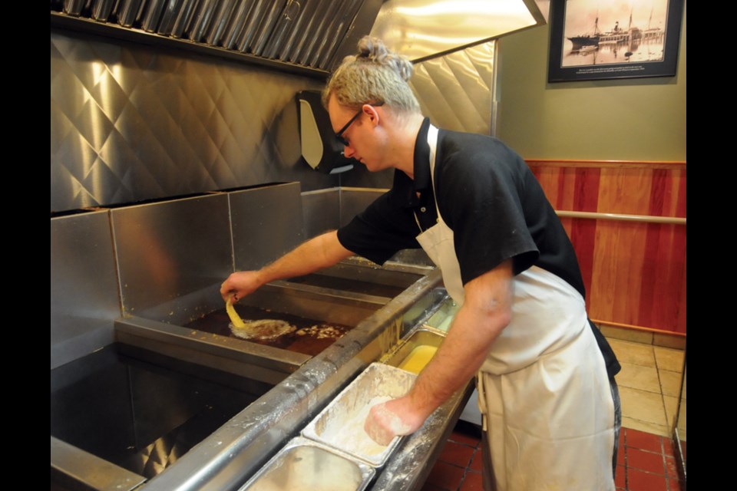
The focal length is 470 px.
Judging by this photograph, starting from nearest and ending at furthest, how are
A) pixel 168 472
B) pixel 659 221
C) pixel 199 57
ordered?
pixel 168 472 < pixel 199 57 < pixel 659 221

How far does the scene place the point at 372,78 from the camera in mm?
1106

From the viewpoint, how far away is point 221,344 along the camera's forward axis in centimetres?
145

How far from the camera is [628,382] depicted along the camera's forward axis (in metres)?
3.06

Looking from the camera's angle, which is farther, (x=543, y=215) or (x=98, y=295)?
(x=98, y=295)

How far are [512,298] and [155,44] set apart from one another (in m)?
1.56

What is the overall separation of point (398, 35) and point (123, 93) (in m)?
1.55

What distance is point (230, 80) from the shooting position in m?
2.10

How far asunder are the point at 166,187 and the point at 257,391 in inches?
37.9

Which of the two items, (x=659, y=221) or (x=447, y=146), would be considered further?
(x=659, y=221)

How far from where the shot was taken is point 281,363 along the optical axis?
1.35 meters

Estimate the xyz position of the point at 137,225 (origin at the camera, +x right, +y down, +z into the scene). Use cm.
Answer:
(-82, -7, 167)

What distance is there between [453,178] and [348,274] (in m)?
1.43

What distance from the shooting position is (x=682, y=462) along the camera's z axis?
2.13 metres

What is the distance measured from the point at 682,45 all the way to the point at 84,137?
3.72m

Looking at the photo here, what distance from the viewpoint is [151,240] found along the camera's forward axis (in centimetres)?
173

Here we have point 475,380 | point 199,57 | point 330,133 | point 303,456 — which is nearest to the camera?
point 303,456

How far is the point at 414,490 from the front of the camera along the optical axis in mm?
1007

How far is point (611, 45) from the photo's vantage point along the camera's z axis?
3.44 metres

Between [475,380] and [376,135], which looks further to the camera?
[475,380]

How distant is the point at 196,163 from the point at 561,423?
1663 millimetres

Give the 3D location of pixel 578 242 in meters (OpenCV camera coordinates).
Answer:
(1.66, -0.03, 3.74)

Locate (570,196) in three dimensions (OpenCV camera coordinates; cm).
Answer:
(158, -38, 369)
